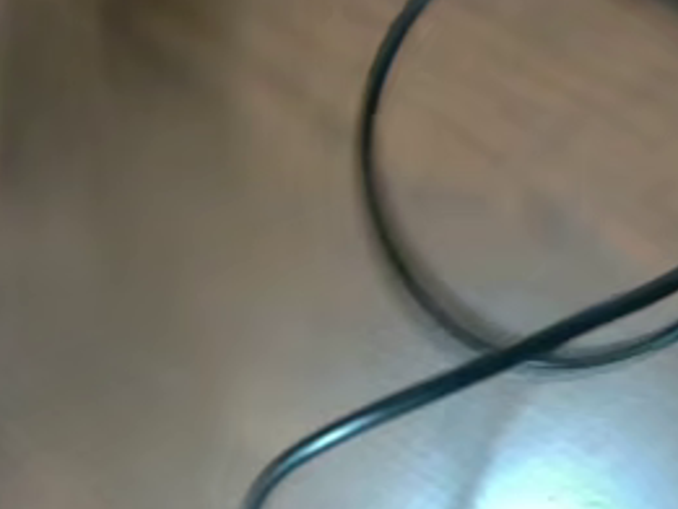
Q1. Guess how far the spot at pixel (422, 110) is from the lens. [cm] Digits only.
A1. 28.0

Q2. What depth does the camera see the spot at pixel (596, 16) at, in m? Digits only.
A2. 0.249

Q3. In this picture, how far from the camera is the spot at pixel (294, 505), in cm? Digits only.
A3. 30.1

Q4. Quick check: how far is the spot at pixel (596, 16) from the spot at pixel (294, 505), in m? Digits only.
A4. 0.192

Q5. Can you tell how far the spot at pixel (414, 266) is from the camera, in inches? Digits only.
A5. 11.0

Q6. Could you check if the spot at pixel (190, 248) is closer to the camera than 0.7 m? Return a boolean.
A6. True

